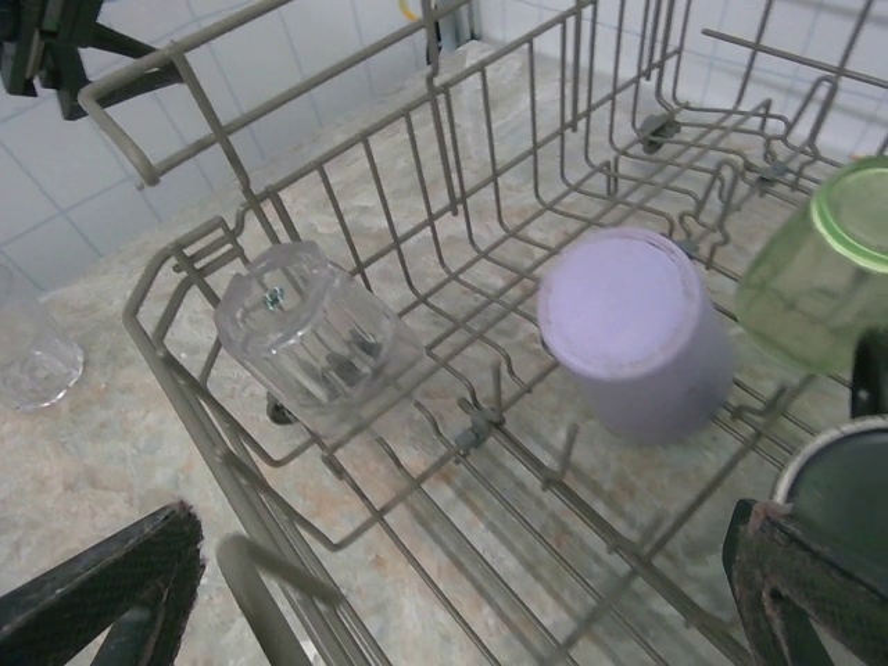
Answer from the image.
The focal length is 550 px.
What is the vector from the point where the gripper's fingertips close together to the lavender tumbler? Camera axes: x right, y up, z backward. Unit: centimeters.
[6.4, 3.9, -10.3]
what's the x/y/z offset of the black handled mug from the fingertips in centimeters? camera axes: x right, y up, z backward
[13.1, -1.7, -9.0]
